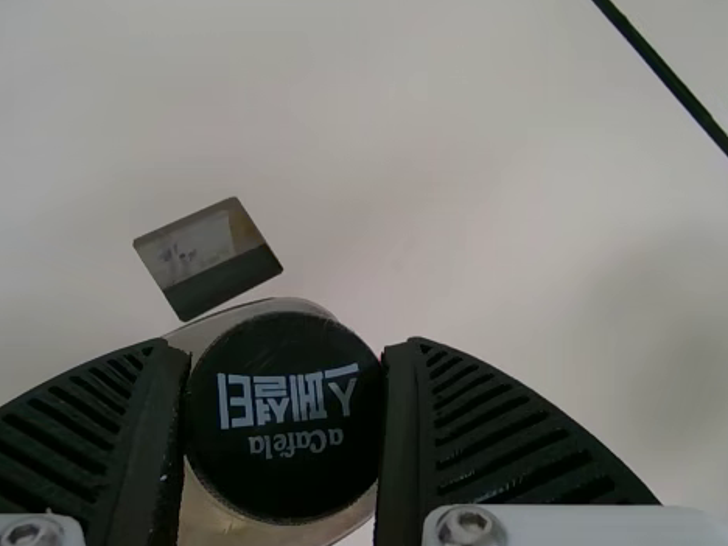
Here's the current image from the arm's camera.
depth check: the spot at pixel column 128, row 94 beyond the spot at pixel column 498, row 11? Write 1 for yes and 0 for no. 0
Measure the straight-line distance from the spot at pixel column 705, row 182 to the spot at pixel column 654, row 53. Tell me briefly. approx 12.0 centimeters
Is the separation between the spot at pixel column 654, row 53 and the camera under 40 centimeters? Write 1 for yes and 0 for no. 0
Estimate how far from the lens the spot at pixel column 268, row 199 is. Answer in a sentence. The depth is 33.8 centimeters.
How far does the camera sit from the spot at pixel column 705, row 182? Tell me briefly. Approximately 45.6 centimeters.
